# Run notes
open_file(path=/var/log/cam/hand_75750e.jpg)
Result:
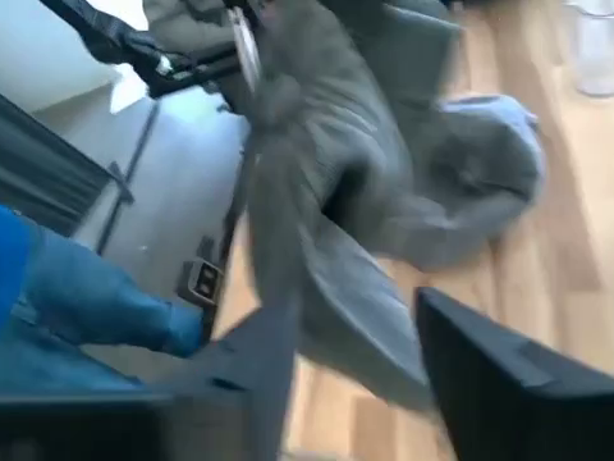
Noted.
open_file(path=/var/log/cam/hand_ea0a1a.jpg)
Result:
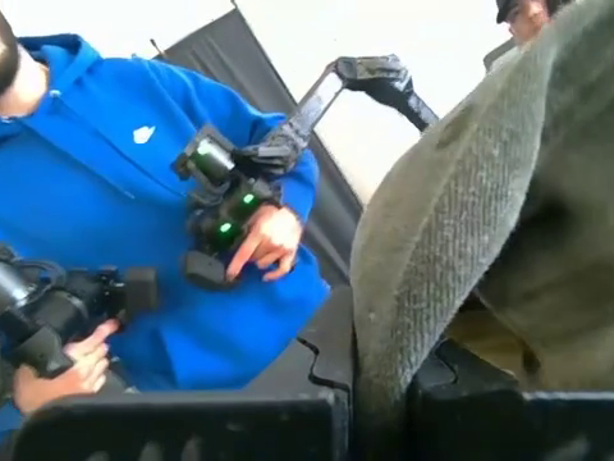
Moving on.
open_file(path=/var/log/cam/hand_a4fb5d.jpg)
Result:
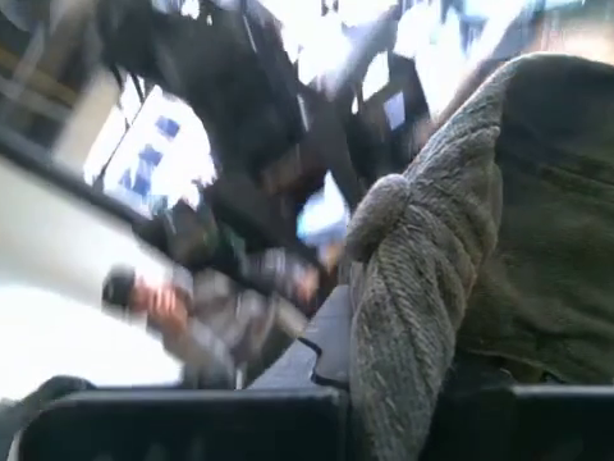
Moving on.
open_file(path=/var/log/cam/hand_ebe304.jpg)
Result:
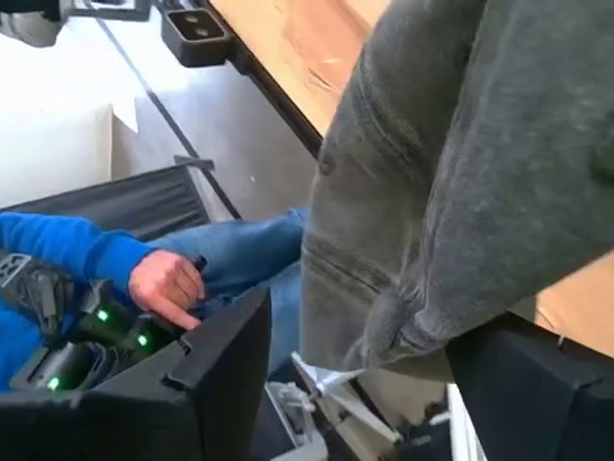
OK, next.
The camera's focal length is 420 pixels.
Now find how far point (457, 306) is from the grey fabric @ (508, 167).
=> 30 mm
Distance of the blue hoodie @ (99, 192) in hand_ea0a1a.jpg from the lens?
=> 633 mm
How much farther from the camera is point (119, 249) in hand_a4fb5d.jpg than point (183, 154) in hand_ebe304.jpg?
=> 765 mm
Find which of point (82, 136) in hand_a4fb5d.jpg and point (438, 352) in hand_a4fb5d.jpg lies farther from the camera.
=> point (82, 136) in hand_a4fb5d.jpg
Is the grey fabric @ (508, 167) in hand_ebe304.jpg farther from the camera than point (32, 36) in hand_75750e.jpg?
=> no
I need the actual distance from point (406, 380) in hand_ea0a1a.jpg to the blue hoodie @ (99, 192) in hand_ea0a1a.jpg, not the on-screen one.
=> 661 mm
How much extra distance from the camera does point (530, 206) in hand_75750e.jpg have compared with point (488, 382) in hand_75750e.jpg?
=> 305 mm
